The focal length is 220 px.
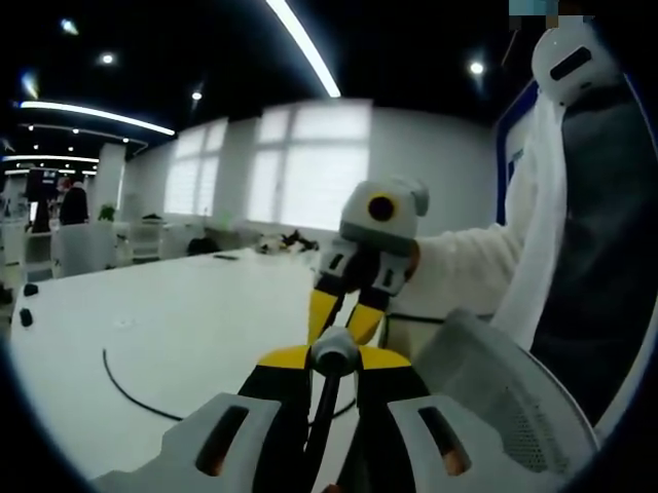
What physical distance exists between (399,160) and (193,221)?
321.4 cm

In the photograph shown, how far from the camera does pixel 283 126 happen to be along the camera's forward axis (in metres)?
2.571

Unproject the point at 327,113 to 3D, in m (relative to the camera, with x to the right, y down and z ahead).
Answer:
(-0.061, -1.737, 2.414)

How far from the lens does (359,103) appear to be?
2302 mm

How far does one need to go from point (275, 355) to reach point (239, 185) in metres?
3.152

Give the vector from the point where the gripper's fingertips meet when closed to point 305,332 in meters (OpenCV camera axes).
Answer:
(-0.076, 0.172, 0.451)

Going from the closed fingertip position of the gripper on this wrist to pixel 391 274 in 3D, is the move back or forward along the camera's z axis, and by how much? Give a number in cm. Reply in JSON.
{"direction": "forward", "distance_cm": 8.4}

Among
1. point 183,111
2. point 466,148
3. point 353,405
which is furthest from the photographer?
point 183,111

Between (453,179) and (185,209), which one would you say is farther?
(185,209)

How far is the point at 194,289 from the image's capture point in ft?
2.350

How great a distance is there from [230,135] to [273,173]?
111.8 centimetres

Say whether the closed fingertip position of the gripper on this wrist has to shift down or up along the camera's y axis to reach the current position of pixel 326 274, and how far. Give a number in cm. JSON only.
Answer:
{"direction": "up", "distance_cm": 3.6}

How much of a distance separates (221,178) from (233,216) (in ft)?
2.157

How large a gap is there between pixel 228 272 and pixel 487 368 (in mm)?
1095

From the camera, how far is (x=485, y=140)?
6.418 ft

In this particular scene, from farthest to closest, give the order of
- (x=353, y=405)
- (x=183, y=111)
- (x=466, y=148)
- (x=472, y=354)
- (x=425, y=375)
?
(x=183, y=111)
(x=466, y=148)
(x=353, y=405)
(x=425, y=375)
(x=472, y=354)

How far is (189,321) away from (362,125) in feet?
8.623

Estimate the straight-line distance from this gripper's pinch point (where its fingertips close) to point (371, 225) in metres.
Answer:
0.126

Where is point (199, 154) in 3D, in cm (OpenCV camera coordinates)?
(-224.1, -159.5, 294.8)

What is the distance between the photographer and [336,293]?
6.99 inches

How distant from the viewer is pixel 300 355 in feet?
0.301

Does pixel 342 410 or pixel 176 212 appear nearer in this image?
pixel 342 410

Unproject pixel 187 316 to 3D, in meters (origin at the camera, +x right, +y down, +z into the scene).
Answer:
(-0.417, 0.197, 0.506)

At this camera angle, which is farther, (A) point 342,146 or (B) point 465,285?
(A) point 342,146

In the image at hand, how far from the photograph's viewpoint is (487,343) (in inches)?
6.54

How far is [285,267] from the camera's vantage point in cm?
130.7

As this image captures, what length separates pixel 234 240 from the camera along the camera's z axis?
2.476 meters
